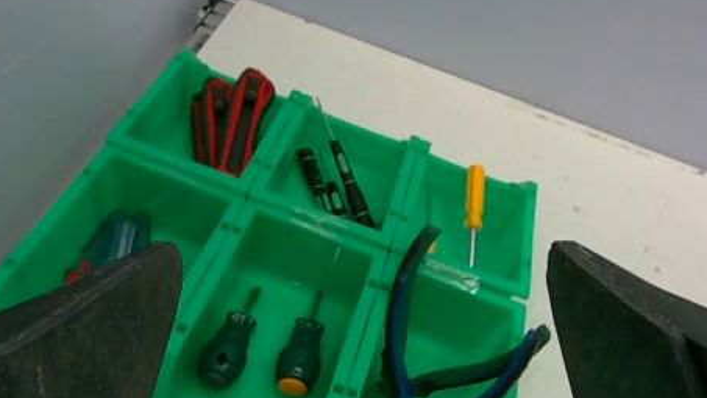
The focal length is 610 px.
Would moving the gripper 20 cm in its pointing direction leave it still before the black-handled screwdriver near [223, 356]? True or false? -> False.
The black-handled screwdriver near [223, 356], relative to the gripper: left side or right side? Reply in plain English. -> left
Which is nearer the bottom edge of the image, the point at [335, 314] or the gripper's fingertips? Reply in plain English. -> The point at [335, 314] is closer to the bottom edge than the gripper's fingertips.
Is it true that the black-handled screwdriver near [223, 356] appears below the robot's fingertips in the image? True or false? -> True.
